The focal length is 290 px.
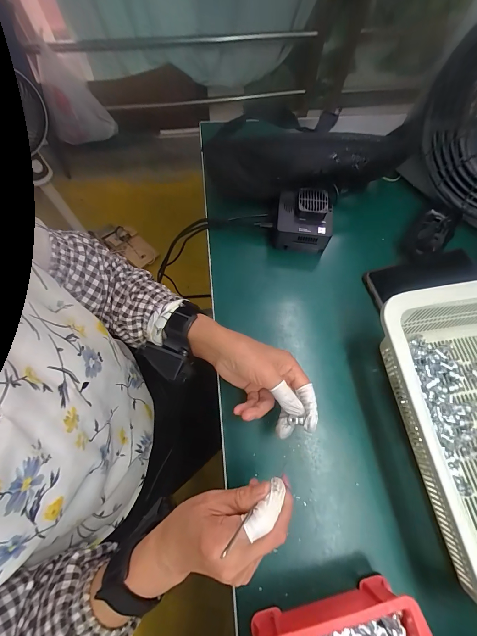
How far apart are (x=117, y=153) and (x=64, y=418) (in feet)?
5.114

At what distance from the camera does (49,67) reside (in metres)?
1.090

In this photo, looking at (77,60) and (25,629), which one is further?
(77,60)

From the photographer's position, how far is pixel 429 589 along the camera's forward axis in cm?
31.0

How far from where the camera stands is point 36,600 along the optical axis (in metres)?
0.276

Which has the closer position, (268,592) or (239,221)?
(268,592)

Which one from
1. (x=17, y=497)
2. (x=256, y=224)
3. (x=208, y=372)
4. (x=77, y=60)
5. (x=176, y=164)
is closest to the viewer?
(x=17, y=497)

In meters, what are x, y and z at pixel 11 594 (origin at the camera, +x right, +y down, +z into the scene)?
(-0.207, 0.251, 0.264)

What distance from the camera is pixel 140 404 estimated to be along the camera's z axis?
0.442 meters

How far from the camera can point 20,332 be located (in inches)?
9.49

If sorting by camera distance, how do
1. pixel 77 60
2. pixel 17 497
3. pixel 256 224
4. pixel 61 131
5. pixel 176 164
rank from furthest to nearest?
pixel 176 164 > pixel 61 131 > pixel 77 60 > pixel 256 224 > pixel 17 497

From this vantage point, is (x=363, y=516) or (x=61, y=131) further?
(x=61, y=131)

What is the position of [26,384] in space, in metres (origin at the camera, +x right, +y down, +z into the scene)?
(-0.175, 0.055, 0.240)

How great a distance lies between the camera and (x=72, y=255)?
0.331m

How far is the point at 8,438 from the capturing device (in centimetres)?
21.9

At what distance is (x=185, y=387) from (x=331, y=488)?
0.258 m

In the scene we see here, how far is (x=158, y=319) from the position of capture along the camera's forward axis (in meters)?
0.345

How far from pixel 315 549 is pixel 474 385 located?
27.1 centimetres

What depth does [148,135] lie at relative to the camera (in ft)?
4.833

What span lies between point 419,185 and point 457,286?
271 mm

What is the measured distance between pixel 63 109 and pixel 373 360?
4.913ft

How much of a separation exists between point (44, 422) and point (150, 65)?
143.5 cm

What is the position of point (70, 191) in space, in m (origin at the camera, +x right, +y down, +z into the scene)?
(-0.871, -0.656, 1.509)
